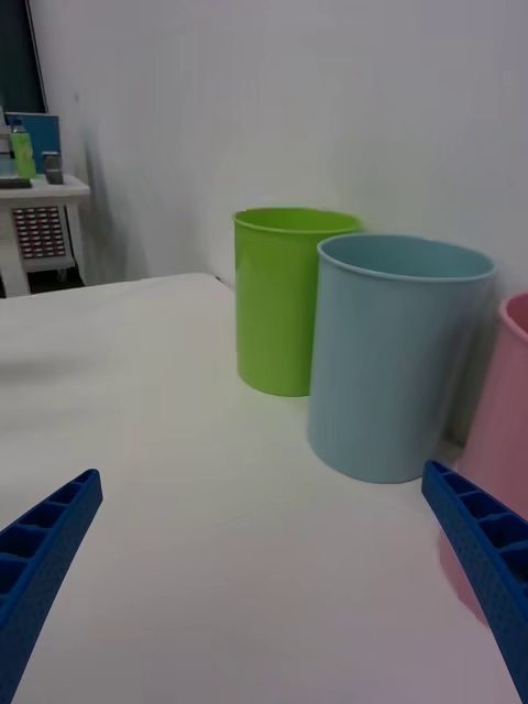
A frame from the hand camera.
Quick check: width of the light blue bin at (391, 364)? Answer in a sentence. That'd be about 14.4 centimeters.
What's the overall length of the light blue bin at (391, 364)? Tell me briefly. Probably 26.6 centimeters.
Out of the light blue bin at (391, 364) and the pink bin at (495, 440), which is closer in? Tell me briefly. The pink bin, by the look of it.
